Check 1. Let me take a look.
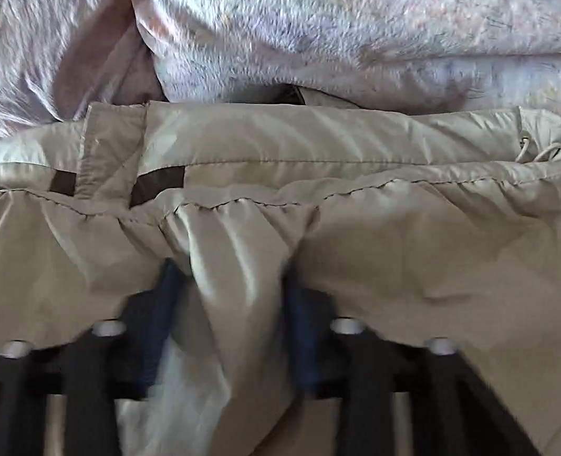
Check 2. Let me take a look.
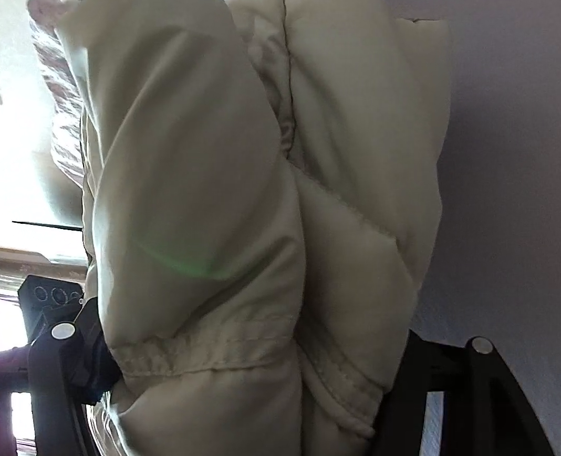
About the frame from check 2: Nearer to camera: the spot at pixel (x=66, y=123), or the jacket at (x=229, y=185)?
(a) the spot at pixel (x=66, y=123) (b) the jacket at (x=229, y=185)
(b)

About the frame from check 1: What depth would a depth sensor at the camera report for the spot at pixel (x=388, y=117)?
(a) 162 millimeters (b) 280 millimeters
(a)

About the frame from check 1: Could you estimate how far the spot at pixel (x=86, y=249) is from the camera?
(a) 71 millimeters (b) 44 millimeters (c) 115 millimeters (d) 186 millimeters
(c)

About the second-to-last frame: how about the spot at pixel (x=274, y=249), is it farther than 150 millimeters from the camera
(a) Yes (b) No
(b)

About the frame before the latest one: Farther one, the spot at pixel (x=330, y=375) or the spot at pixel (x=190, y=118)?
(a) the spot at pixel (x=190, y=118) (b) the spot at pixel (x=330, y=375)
(a)

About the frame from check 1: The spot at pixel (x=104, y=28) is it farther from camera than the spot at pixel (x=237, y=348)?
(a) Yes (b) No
(a)

